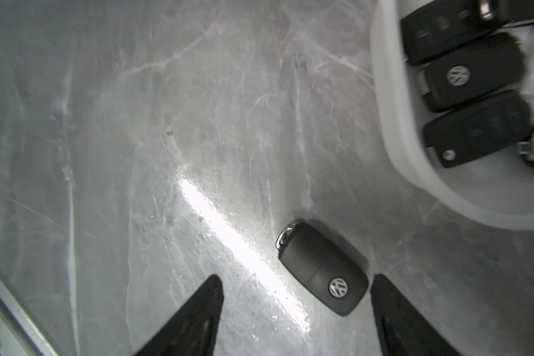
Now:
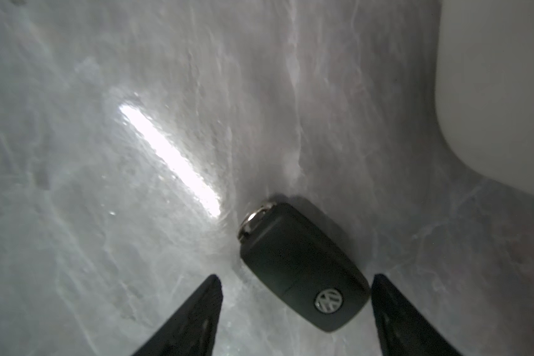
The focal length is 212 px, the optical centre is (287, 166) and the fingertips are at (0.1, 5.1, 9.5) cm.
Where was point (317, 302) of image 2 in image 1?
[330, 288]
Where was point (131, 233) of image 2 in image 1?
[213, 250]
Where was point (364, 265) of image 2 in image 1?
[365, 266]
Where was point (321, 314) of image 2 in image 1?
[334, 298]
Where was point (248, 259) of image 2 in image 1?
[283, 260]
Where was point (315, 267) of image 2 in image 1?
[326, 262]
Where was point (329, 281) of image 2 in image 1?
[336, 273]
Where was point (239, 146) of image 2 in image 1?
[274, 190]
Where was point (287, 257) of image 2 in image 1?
[307, 257]
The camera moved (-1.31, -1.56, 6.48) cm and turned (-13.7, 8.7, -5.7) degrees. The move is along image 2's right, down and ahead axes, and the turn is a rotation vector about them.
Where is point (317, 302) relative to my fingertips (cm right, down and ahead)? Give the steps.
In image 1: (330, 288)
Lens distortion: small
Corrected for the turn = (330, 288) rotated by (13.7, -8.7, 5.7) degrees = (286, 228)
Disparity in y = 228 - 302 = -74 px
Pixels from centre = 228 - 166 = 62 px
Depth = (focal length · move down - pixels from centre · move ahead) / disparity = (212 · (-1.56) - 62 · 6.48) / (-74) = (-330.72 - 401.76) / (-74) = -732.48 / (-74) = 9.9 cm
Right of the camera ≈ 1.4 cm
Down from the camera ≈ 5.9 cm
From the fingertips = (right, down, depth) - fingertips = (1.4, 5.9, 9.9) - (0.1, 5.1, 9.5) = (1.3, 0.8, 0.4) cm
Is that point where the fingertips would close? yes
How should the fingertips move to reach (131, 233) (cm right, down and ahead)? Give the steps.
In image 1: (213, 250)
Lens distortion: small
Corrected for the turn = (213, 250) rotated by (13.7, -8.7, 5.7) degrees = (175, 190)
Disparity in x = 175 - 131 = 44 px
Pixels from centre = 175 - 287 = -112 px
Depth = (focal length · move right - pixels from centre · move ahead) / disparity = (212 · (-1.31) - (-112) · 6.48) / 44 = (-277.72 - (-725.76)) / 44 = 448.04 / 44 = 10.2 cm
Right of the camera ≈ -7.6 cm
Down from the camera ≈ 3.0 cm
From the fingertips = (right, down, depth) - fingertips = (-7.6, 3.0, 10.2) - (0.1, 5.1, 9.5) = (-7.7, -2.1, 0.7) cm
Is that point where the fingertips would close? no
